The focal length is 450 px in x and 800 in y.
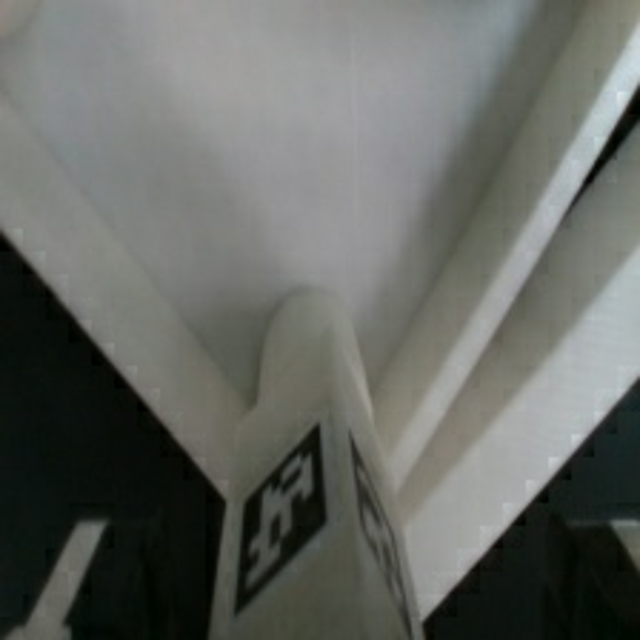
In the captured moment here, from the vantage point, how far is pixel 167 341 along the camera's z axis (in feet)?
0.440

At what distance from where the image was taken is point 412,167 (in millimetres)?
140

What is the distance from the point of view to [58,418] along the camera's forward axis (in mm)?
151

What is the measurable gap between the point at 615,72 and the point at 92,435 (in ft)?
0.547

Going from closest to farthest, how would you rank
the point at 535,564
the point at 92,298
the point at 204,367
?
1. the point at 92,298
2. the point at 204,367
3. the point at 535,564

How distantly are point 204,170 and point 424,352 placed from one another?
7.4 centimetres

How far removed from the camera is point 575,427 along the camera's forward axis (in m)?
0.132

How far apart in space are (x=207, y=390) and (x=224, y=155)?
4.1cm

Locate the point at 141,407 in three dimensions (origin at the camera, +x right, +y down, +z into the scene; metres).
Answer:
(-0.062, 0.017, 0.152)

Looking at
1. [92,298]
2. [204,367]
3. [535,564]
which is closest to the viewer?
[92,298]

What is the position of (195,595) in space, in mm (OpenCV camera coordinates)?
(-48, 58, 168)

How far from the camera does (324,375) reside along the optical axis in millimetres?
108

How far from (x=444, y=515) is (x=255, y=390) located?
6.5cm

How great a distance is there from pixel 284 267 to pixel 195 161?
0.106 ft

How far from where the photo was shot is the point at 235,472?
10.8cm

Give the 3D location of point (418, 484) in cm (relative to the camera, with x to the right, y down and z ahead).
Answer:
(2.9, 2.9, 13.9)

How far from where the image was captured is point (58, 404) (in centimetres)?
15.0

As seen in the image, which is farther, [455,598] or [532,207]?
[455,598]

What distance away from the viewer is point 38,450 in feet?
0.502

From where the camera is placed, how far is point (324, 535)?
7.8cm

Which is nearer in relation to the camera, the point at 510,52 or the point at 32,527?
the point at 510,52

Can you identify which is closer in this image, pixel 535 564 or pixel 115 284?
pixel 115 284

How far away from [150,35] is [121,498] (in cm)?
8.9
